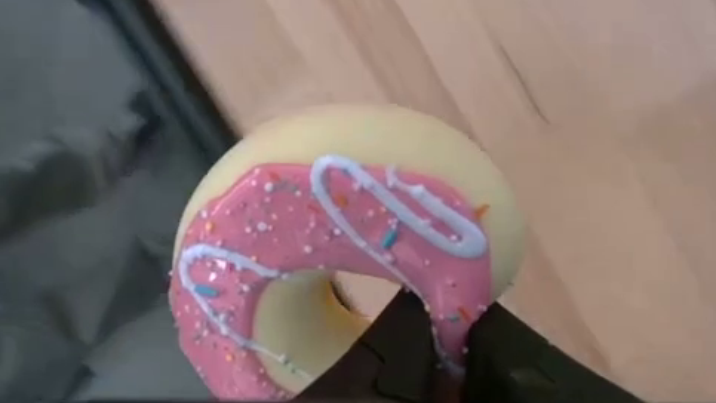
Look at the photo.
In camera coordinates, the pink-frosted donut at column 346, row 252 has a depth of 3.4 in.
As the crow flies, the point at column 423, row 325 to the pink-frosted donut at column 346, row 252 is 0.8 in.
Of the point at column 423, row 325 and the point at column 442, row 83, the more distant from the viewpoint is the point at column 442, row 83.
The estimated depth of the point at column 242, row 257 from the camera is 3.6 in.
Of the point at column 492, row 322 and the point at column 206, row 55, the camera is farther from the point at column 206, row 55.
